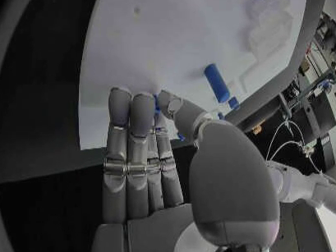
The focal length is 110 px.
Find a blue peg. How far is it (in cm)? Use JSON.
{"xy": [216, 83], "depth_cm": 11.2}
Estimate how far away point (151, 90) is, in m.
0.119
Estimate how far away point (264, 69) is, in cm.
18.5
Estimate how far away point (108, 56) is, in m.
0.062
